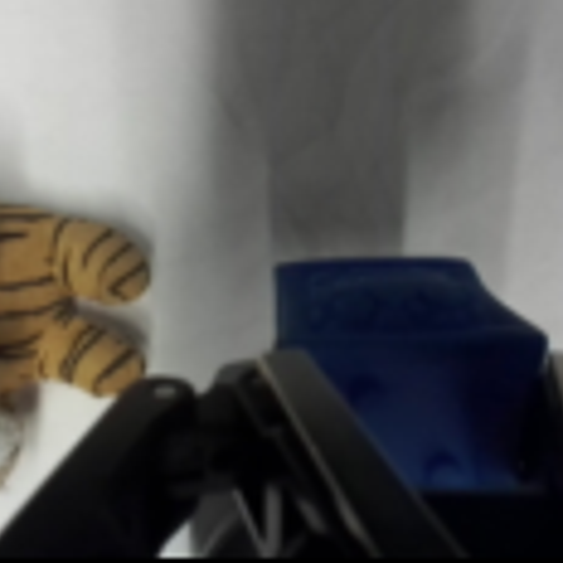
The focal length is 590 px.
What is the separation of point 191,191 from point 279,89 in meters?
0.056

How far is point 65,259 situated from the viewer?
22.6 centimetres

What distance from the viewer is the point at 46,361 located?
23.8cm

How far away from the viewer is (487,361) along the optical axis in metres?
0.121

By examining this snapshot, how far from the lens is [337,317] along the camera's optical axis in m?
0.132

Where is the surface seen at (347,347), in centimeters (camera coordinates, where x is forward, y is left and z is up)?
(12.2, -1.3, -1.3)

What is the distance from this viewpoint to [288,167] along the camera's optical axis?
24.8 centimetres

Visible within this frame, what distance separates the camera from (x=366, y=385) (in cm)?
12.3

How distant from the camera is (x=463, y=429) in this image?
0.123 m

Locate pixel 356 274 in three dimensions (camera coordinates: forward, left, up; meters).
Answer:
(0.151, -0.019, 0.002)

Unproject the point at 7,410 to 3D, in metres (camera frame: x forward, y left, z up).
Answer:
(0.234, 0.110, -0.052)

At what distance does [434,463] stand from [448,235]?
0.496ft

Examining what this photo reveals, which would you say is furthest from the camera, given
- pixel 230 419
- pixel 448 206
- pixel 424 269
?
pixel 448 206

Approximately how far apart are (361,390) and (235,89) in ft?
0.523

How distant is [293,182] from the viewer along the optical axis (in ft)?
0.819

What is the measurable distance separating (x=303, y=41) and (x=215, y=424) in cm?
17.9

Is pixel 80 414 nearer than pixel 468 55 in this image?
No

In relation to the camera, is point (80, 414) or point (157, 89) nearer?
point (157, 89)

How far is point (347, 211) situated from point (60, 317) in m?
0.128

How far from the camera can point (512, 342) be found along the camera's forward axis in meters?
0.120

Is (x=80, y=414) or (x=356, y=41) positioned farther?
(x=80, y=414)

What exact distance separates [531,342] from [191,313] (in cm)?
16.7

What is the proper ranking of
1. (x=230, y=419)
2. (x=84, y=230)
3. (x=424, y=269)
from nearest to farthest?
(x=230, y=419) < (x=424, y=269) < (x=84, y=230)
